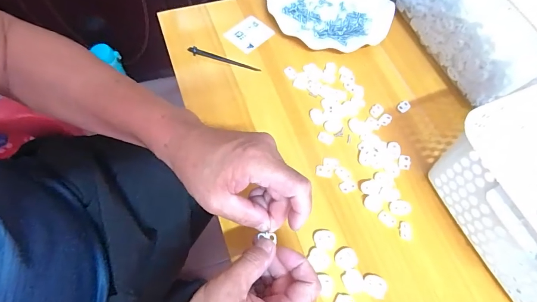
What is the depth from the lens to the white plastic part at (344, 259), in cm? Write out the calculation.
Edges: (334, 258), (357, 258)
Real span parallel to the image plane ≈ 2.5 cm
Span in the image = 357 - 334 = 23 px
Focal length ≈ 330 px
Depth = focal length · real span / span in the image = 330 · 2.5 / 23 = 35.9 cm
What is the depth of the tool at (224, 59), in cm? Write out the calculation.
Edges: (188, 47), (257, 71)
Real span parallel to the image plane ≈ 10.1 cm
Span in the image = √((257 - 188)² + (71 - 47)²) = 73 px
Depth = focal length · real span / span in the image = 330 · 10.1 / 73 = 45.7 cm
